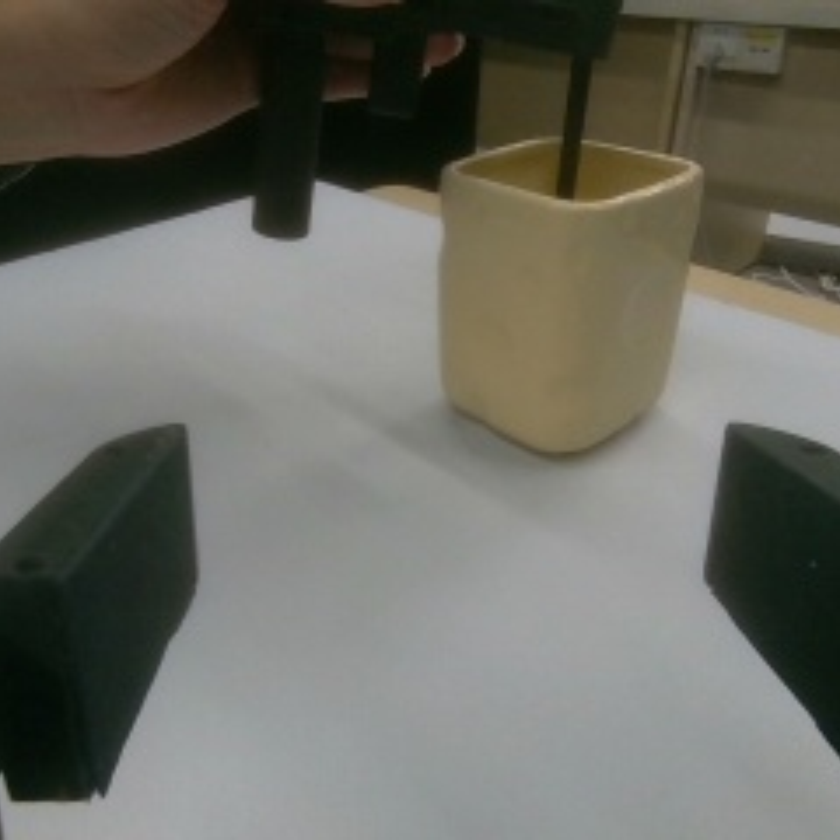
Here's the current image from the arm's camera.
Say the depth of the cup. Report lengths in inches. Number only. 10.9
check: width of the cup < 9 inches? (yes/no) yes
